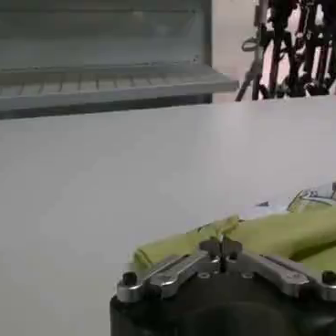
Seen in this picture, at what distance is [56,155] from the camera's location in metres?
0.426

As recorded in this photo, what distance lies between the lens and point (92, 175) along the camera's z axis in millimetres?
374

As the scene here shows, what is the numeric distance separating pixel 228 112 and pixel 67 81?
28.45 inches

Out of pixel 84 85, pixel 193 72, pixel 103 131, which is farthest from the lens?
pixel 193 72

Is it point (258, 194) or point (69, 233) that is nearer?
point (69, 233)

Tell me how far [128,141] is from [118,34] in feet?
3.065

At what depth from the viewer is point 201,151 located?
0.424 metres

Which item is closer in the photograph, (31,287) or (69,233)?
(31,287)

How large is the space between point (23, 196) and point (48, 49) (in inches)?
41.07

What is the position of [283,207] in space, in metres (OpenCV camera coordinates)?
(0.118, 0.040, 0.297)

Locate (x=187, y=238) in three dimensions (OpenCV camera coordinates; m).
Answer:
(0.017, 0.060, 0.255)

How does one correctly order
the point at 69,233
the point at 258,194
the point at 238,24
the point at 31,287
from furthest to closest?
the point at 238,24, the point at 258,194, the point at 69,233, the point at 31,287

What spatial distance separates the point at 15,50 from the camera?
119.2cm

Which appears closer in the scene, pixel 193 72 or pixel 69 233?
pixel 69 233

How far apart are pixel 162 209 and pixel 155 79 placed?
86.4cm

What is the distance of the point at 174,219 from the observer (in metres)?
0.291

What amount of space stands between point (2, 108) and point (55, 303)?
86.3cm

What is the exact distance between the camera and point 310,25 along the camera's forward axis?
1166mm

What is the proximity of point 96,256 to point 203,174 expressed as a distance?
164 millimetres

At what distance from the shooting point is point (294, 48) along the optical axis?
1092 mm

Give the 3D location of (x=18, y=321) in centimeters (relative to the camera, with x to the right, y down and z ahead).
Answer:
(-9.6, 10.0, 20.5)

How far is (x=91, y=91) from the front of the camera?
98.2 cm

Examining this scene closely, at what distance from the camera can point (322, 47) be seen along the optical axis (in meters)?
1.270
